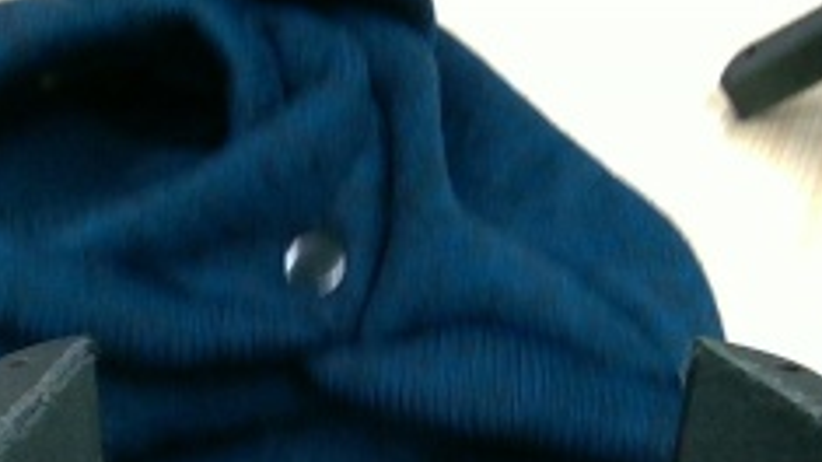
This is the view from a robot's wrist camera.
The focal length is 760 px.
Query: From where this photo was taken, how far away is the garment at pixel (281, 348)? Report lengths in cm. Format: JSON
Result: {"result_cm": 14}
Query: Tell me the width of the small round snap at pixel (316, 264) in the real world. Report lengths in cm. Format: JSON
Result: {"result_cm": 1}
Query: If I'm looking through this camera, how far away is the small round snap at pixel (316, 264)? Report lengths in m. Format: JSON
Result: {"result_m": 0.14}
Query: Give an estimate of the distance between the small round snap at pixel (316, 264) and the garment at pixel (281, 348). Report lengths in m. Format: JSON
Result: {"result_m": 0.02}
